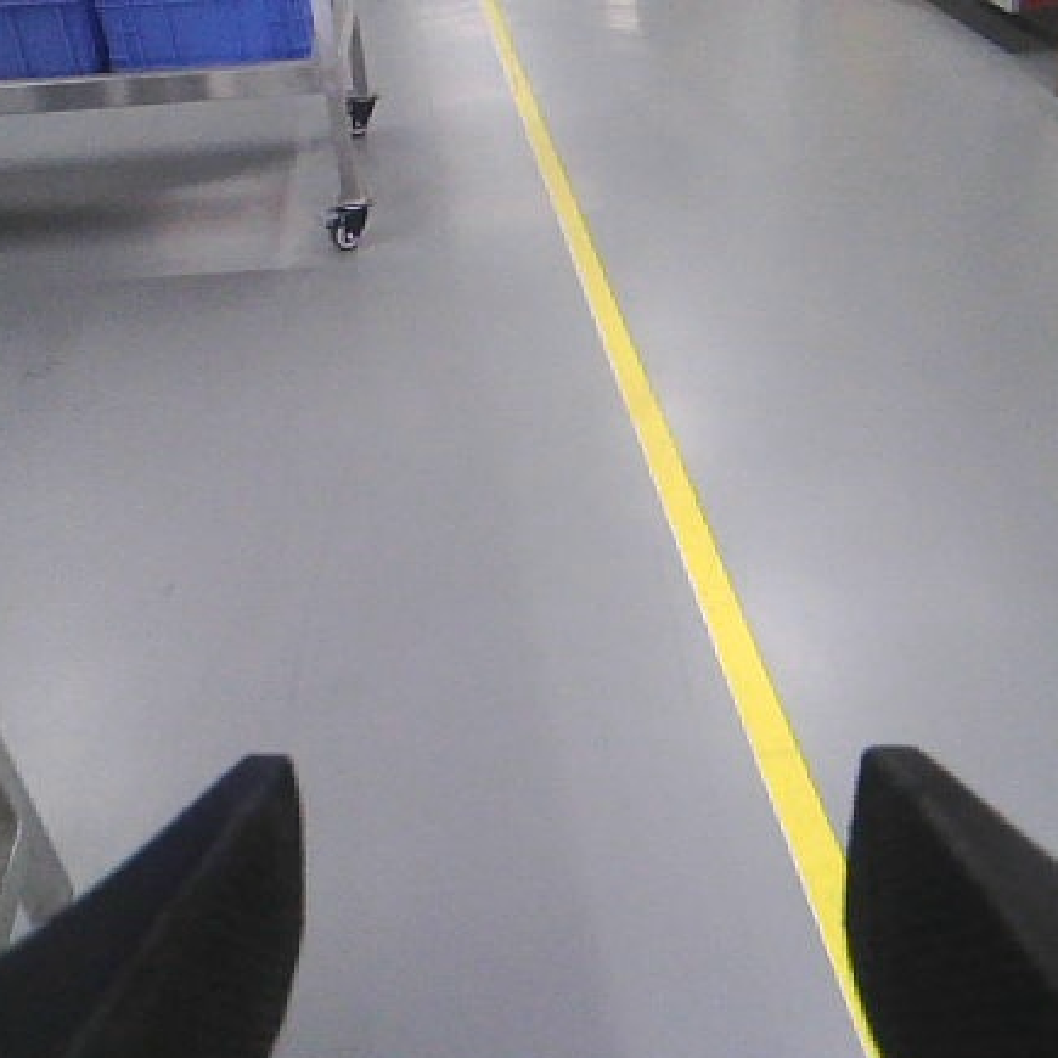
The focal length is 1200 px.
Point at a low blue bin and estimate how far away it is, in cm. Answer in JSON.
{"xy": [154, 35], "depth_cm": 241.7}
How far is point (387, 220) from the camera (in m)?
2.76
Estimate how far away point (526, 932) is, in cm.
125.4
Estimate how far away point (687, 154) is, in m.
3.03
